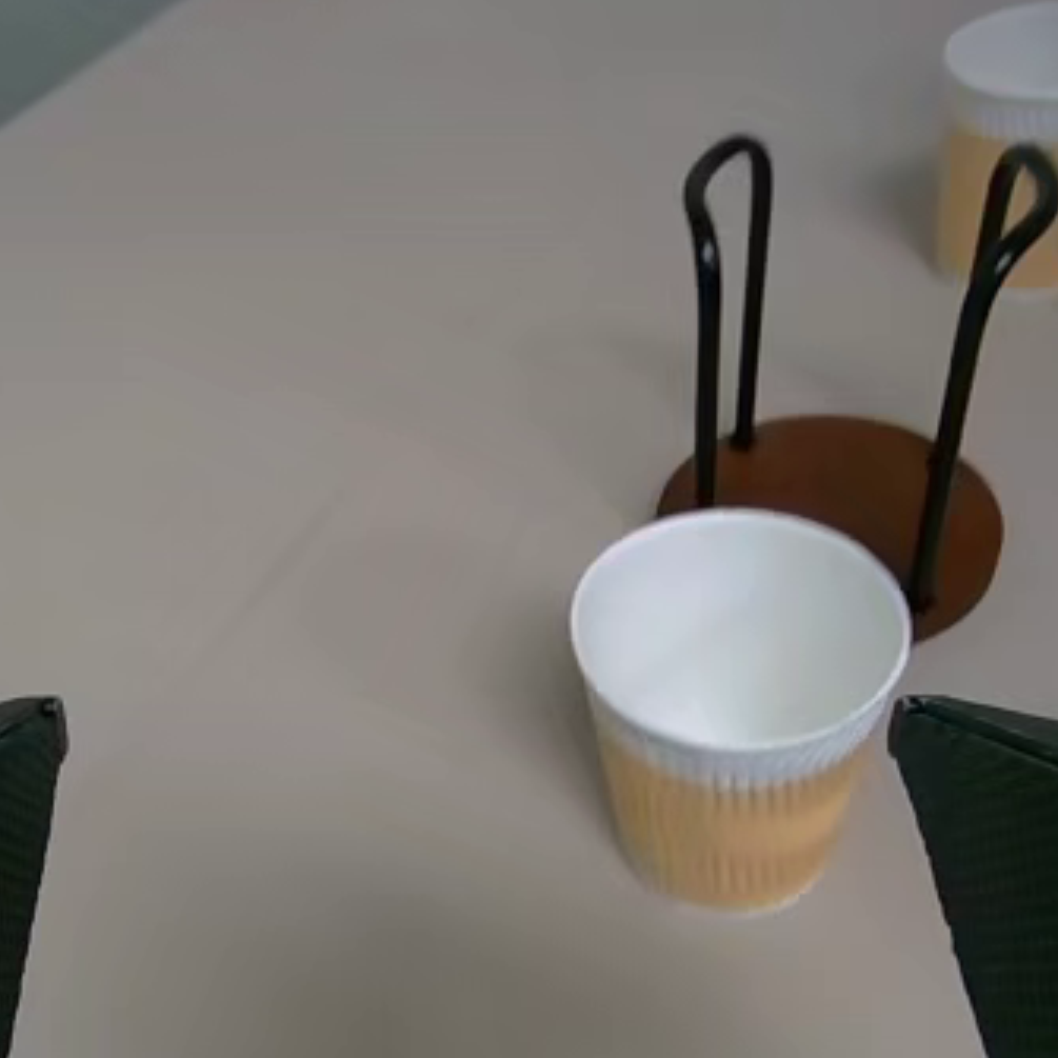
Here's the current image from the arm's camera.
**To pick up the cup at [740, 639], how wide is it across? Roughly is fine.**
7 cm wide.

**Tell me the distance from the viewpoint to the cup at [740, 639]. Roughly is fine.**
That's 31 cm.

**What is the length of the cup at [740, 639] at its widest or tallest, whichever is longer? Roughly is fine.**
It measures roughly 10 cm.

